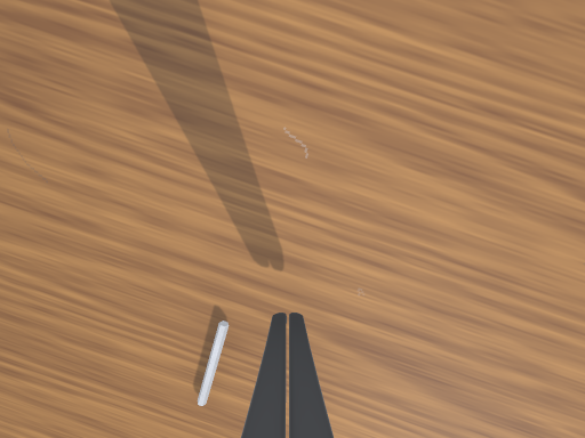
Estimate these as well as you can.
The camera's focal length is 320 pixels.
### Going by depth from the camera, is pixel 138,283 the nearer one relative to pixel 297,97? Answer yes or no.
No.

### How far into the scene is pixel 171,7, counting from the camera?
0.094 m.

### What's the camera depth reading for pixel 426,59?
0.091 m.

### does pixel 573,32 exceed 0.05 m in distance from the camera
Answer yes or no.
Yes.

